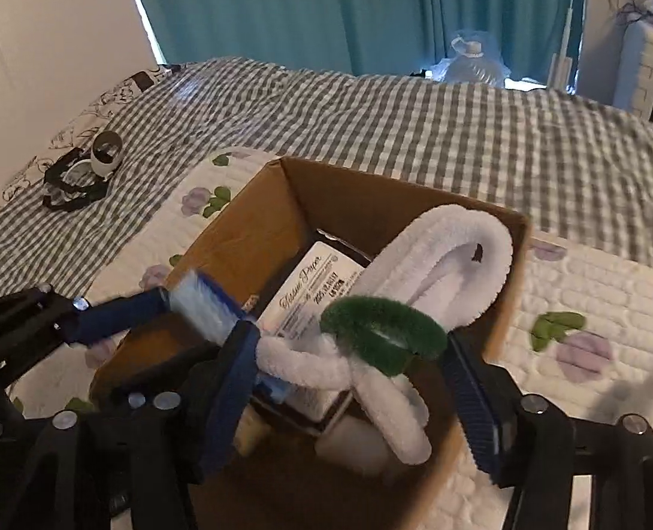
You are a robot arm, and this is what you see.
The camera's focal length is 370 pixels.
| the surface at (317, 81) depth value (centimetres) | 52.9 |
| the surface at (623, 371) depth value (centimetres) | 19.8 |
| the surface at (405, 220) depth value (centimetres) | 22.9 |
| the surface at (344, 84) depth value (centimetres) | 51.5 |
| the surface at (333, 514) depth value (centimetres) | 20.1 |
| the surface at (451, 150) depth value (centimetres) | 36.5 |
